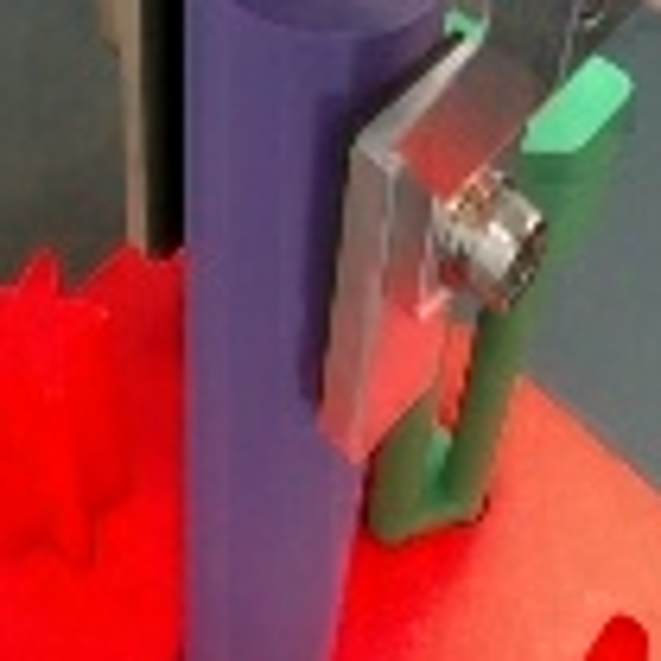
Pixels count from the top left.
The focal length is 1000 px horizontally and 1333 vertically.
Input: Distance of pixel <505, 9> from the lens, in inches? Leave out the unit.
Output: 4.3
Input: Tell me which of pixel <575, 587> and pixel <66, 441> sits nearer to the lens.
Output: pixel <66, 441>
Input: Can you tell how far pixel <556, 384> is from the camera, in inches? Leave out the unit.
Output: 14.2
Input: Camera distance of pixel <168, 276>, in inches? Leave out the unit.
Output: 12.0
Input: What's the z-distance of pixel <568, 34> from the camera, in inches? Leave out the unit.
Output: 4.3
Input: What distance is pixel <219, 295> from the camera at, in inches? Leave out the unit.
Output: 5.8
